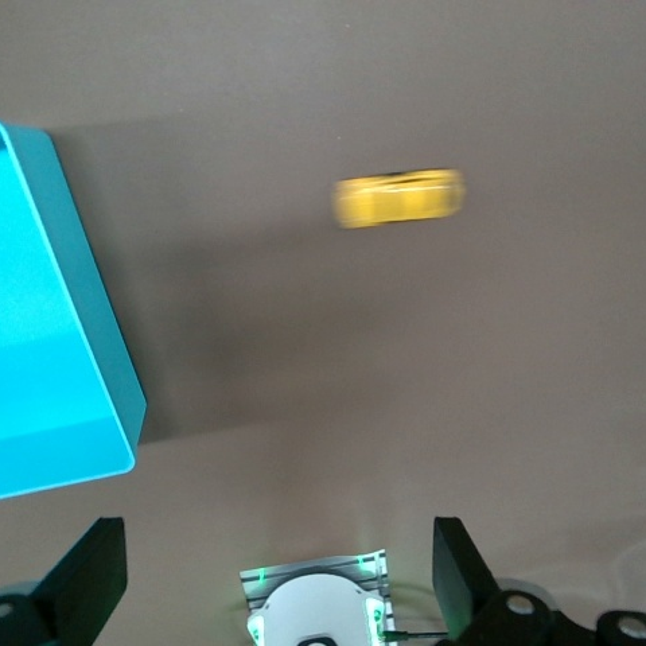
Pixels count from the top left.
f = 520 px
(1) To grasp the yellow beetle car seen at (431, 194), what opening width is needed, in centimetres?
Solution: Close to 4.7 cm.
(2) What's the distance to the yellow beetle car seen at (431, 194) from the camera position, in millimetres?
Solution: Somewhere near 516 mm.
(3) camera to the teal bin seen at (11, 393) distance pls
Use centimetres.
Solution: Around 56.4 cm.
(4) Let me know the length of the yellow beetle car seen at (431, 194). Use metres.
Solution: Maybe 0.132 m.
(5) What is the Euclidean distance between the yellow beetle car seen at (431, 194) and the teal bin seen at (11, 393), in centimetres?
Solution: I'd say 49.2 cm.
